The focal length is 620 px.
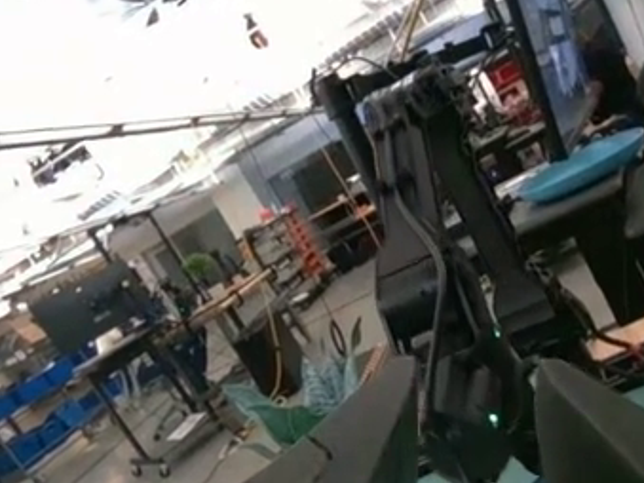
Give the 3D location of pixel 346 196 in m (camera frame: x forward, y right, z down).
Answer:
(5.385, 0.231, -0.382)

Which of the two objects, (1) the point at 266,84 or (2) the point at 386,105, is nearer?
(2) the point at 386,105

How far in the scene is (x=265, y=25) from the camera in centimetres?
527.5

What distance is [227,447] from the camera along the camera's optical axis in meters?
3.960

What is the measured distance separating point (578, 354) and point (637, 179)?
2.242ft

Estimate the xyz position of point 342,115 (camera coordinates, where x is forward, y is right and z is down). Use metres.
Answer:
(1.152, 0.043, -0.231)

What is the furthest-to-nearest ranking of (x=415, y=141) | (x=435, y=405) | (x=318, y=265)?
(x=318, y=265), (x=415, y=141), (x=435, y=405)

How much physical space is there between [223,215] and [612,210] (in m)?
4.871

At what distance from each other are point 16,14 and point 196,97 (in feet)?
5.940

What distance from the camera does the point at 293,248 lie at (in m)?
5.385

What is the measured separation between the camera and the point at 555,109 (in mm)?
880

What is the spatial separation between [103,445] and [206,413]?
4.503 ft

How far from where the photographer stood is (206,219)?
18.525 feet

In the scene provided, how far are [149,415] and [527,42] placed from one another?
437.5 cm

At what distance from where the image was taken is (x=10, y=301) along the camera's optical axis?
543.8cm

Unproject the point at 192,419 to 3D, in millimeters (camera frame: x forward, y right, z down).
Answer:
(4432, -884, 1245)

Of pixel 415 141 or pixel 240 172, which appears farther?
pixel 240 172

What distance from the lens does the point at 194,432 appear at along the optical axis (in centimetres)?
432.0

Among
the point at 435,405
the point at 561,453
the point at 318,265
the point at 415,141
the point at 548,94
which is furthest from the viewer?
the point at 318,265

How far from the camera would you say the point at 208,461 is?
3938 millimetres

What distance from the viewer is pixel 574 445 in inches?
3.11

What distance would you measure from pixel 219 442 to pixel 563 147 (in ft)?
12.072

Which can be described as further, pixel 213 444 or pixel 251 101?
pixel 251 101
